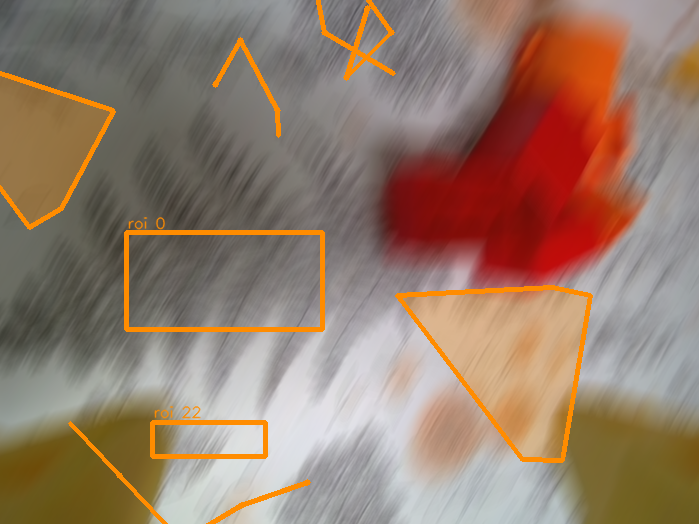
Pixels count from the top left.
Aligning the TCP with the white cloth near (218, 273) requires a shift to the left.
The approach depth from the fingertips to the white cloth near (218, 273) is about 2.2 inches.
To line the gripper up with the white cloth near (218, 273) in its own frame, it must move 0.3 inches up.
